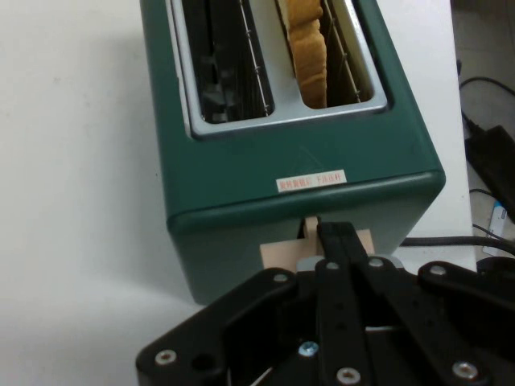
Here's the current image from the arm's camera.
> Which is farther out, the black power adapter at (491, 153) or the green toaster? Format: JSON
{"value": "black power adapter"}
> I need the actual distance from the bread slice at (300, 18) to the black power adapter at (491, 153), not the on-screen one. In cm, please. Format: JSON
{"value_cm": 92.6}
